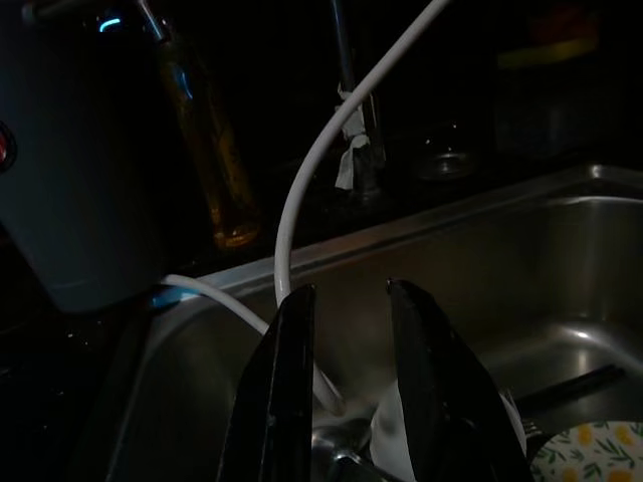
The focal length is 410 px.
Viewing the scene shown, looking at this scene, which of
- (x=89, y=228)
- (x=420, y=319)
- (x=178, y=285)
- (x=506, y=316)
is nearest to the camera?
(x=420, y=319)

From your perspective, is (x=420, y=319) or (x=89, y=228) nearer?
(x=420, y=319)

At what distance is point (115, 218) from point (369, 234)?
0.245 metres

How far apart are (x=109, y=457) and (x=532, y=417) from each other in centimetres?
39.7

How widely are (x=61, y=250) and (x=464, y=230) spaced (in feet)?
1.255

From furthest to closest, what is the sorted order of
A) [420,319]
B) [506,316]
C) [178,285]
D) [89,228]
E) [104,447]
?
[506,316]
[178,285]
[89,228]
[104,447]
[420,319]

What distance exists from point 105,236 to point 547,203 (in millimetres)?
438

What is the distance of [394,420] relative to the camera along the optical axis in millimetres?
409

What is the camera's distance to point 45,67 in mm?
294

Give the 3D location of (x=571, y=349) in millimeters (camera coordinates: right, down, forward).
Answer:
(285, 136, 470)

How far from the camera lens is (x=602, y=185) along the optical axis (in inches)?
17.49

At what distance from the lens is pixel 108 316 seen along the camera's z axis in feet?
1.173

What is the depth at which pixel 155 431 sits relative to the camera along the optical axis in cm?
30.4

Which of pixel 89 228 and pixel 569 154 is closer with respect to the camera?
pixel 89 228

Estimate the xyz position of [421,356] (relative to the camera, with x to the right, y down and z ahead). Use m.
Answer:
(0.019, 0.024, 0.079)

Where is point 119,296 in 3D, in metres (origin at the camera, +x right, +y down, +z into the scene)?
(-0.186, 0.058, 0.367)

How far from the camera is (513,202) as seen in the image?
44.4cm

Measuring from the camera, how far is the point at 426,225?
437 mm

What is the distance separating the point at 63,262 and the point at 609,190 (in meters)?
0.535

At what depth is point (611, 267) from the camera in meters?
0.431

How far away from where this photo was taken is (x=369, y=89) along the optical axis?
322 mm

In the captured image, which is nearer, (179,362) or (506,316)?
(179,362)

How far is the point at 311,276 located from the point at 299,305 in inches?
12.95
